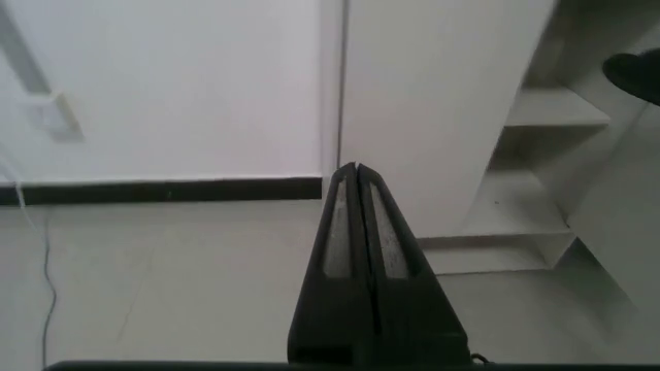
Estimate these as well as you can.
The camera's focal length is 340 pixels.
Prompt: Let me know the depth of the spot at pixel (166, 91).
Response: roughly 0.648 metres

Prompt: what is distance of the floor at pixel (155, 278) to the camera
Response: roughly 0.674 metres

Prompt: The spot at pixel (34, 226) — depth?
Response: roughly 0.749 metres

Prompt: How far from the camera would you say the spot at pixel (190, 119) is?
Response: roughly 0.686 metres

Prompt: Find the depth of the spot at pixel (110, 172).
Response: roughly 0.745 metres

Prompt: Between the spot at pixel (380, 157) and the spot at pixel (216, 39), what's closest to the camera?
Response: the spot at pixel (380, 157)

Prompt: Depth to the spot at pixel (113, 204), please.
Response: roughly 0.791 metres

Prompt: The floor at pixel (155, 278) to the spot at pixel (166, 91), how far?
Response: roughly 0.373 metres

